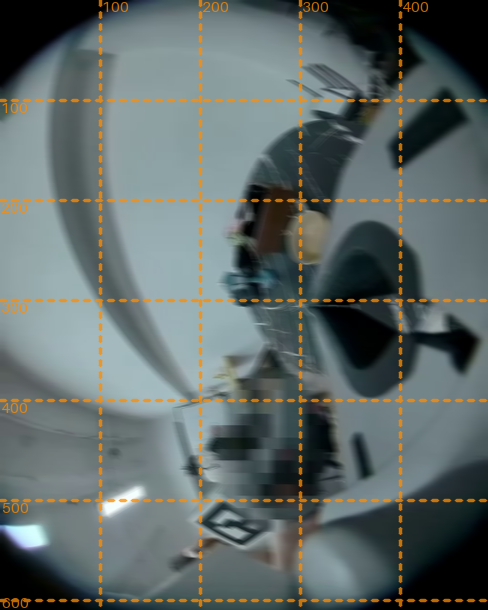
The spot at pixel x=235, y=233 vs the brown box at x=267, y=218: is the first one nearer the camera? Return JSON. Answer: {"estimate": false}
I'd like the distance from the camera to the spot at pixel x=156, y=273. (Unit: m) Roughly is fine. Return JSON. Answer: {"estimate_m": 0.72}
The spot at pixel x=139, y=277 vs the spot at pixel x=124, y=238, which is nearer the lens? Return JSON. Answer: {"estimate": "spot at pixel x=124, y=238"}
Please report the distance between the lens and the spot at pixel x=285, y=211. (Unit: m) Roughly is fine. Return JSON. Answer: {"estimate_m": 0.36}
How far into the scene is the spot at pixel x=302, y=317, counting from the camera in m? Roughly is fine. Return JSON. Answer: {"estimate_m": 0.42}
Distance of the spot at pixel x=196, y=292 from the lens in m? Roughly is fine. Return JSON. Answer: {"estimate_m": 0.92}
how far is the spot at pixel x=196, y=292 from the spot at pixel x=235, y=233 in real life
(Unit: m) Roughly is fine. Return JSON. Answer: {"estimate_m": 0.49}
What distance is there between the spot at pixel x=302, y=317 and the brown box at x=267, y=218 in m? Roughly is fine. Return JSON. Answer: {"estimate_m": 0.31}
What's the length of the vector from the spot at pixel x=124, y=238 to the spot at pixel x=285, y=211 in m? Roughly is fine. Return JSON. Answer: {"estimate_m": 0.70}
